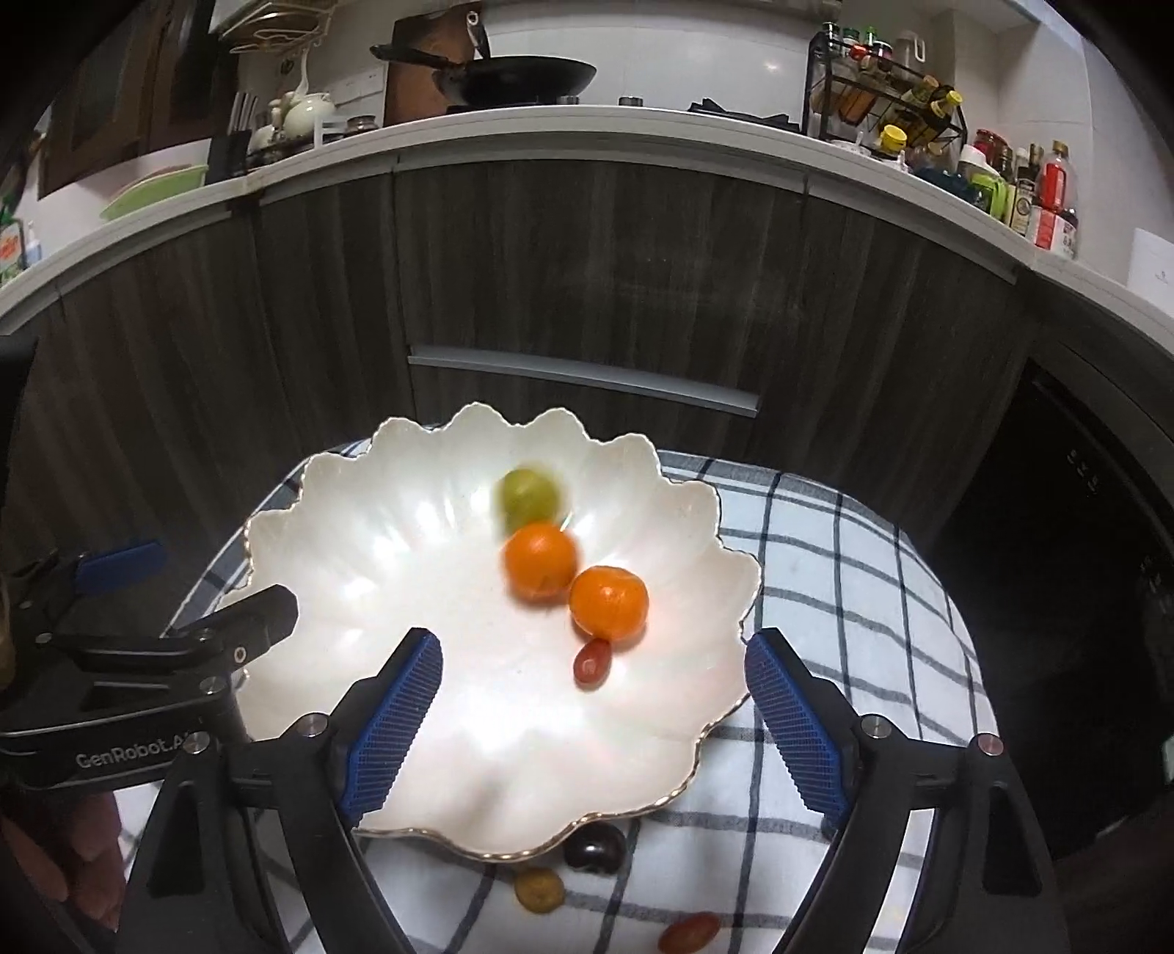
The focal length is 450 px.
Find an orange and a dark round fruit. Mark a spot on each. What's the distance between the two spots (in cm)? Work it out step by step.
Orange: pixel (609, 597), depth ≈ 23.4 cm
Dark round fruit: pixel (596, 849), depth ≈ 15.4 cm
Difference in the image plane ≈ 9.9 cm
Depth difference = 23.4 - 15.4 = 8.0 cm
Total distance = √(difference in the image plane² + depth difference²) = √(9.9² + 8.0²) = 12.7 cm
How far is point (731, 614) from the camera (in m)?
0.217
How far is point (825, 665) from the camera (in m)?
0.247
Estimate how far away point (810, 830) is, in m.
0.168
